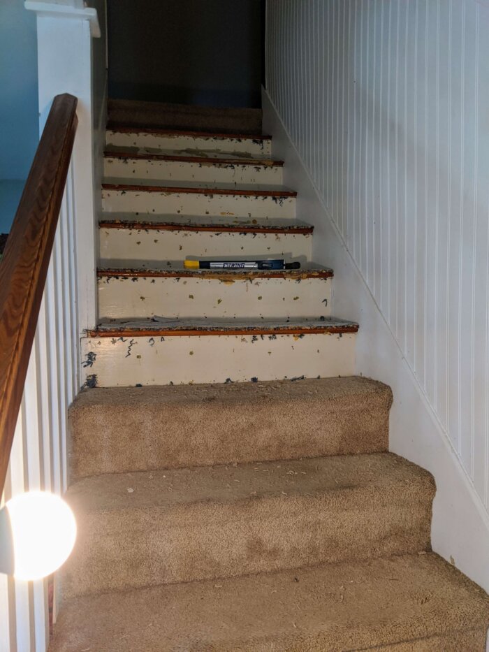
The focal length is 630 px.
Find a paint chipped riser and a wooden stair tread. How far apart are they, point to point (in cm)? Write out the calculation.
Paint chipped riser: at (216, 358), depth ≈ 189.7 cm
Wooden stair tread: at (218, 327), depth ≈ 187.8 cm
Difference across the image ≈ 9.3 cm
Depth difference = 189.7 - 187.8 = 1.9 cm
Straight-line distance = √(difference across the image² + depth difference²) = √(9.3² + 1.9²) = 9.5 cm
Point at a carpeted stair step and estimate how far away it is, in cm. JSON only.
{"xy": [242, 520], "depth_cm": 151.3}
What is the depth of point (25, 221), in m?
1.250
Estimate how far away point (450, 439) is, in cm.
157.4
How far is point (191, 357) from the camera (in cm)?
188.0
